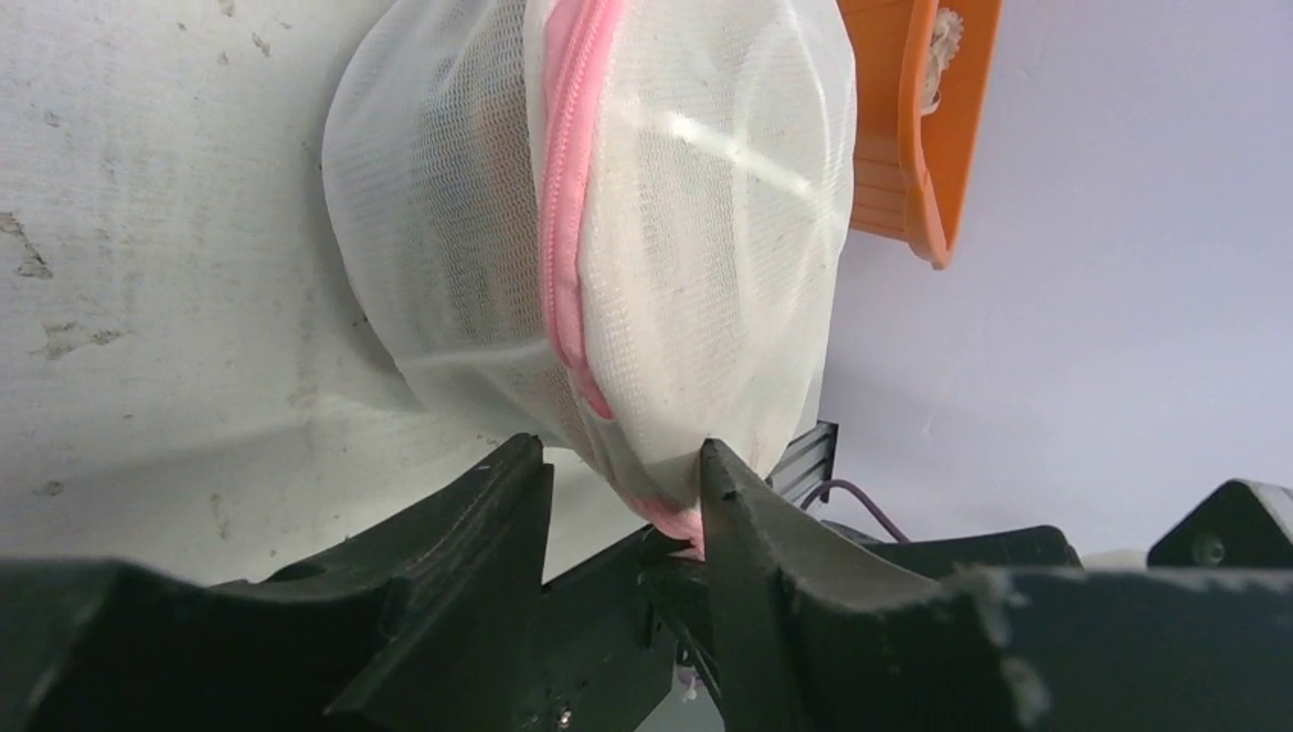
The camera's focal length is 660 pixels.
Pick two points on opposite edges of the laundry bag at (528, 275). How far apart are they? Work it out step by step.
Physical size ≈ 12.8 cm
Edges: (349, 275), (834, 275)
Size in the image = 834 − 349 = 485 px
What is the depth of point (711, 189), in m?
0.133
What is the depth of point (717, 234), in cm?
13.6
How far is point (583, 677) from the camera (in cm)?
35.7
